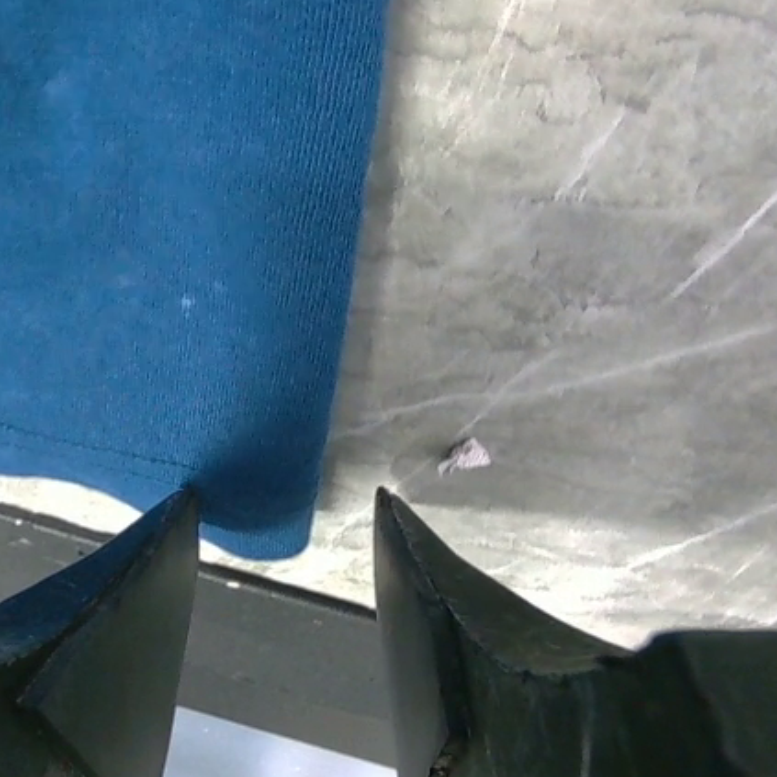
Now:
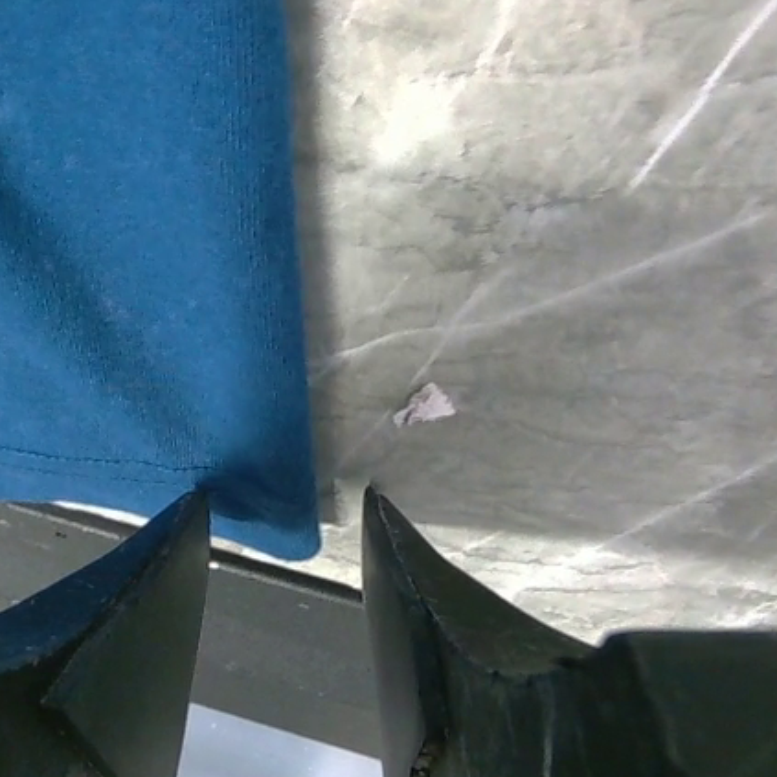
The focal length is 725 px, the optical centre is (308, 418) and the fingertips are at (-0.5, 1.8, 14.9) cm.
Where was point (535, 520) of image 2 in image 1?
[548, 554]
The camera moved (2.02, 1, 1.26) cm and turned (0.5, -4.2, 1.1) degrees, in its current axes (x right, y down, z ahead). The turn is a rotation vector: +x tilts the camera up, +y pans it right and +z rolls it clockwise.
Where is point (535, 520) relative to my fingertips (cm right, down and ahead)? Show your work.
Match in image 1: (548, 554)
Lens distortion: small
Corrected for the turn = (548, 554) rotated by (-0.5, 4.2, -1.1) degrees = (612, 559)
Shift in x = 612 - 535 = 77 px
Pixels from centre = 612 - 308 = 304 px
Depth = (focal length * move right - pixels from centre * move ahead) / shift = (725 * 2.02 - 304 * 1.26) / 77 = (1464.5 - 383.04) / 77 = 1081.46 / 77 = 14.0 cm
Right of the camera = (x - centre x) * depth / focal length = (535 - 308) * 14.0 / 725 = 4.4 cm
Down from the camera = (y - centre y) * depth / focal length = (520 - 418) * 14.0 / 725 = 2.0 cm
Offset = (right, down, depth) - fingertips = (4.4, 2.0, 14.0) - (-0.5, 1.8, 14.9) = (4.9, 0.2, -0.9) cm
Is that point where the fingertips would close? maybe
